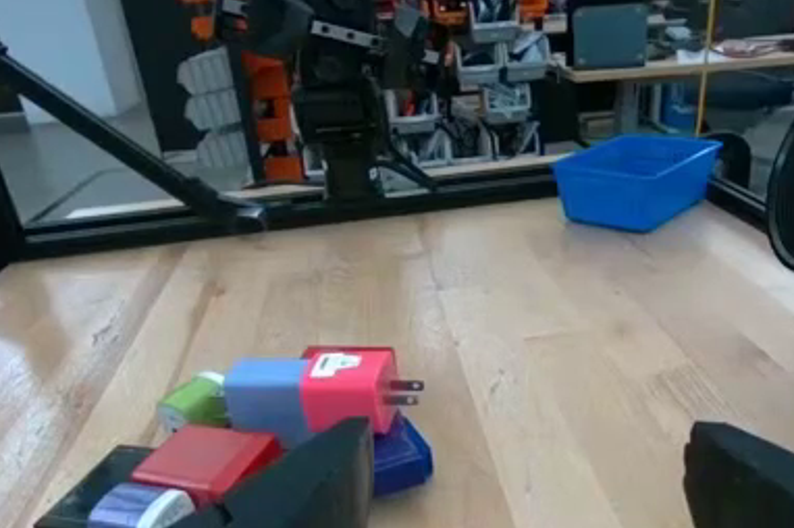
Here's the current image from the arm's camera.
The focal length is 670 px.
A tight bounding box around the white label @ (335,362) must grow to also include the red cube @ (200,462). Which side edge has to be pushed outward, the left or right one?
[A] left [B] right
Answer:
[A]
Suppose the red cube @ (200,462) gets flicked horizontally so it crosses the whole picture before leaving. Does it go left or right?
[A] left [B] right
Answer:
[B]
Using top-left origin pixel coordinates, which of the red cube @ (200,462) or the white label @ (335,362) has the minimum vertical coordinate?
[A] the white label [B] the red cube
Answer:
[A]
